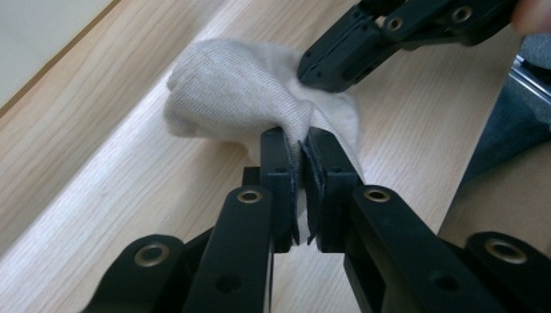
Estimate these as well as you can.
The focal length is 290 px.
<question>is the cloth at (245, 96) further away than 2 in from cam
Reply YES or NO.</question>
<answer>YES</answer>
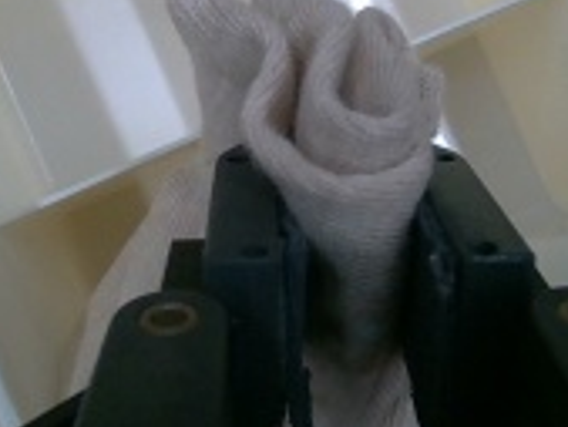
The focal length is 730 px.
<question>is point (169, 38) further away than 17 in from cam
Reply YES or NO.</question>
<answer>NO</answer>
